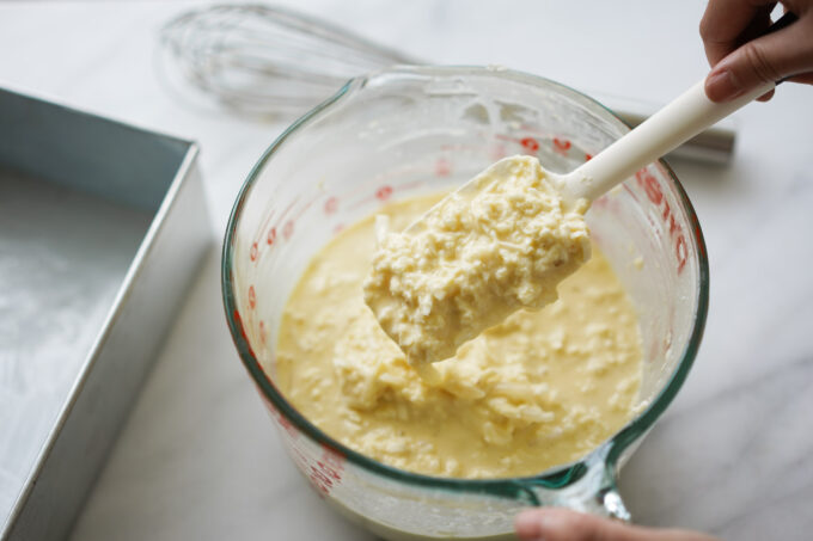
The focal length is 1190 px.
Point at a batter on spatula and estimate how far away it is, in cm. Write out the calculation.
Position in the image: (476, 259)
Endpoints: (380, 324), (584, 200)
Apparent span = √((584 − 380)² + (324 − 200)²) = 239 px
True span ≈ 8.7 cm
Depth = focal length × true span / apparent span = 1190 × 8.7 / 239 = 43.3 cm
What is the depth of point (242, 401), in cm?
51.4
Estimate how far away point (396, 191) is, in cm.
56.3
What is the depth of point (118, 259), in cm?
56.3
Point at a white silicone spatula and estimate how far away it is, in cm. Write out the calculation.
Position in the image: (643, 141)
Endpoints: (407, 231), (794, 19)
Apparent span = √((794 − 407)² + (231 − 19)²) = 441 px
True span ≈ 15.8 cm
Depth = focal length × true span / apparent span = 1190 × 15.8 / 441 = 42.6 cm
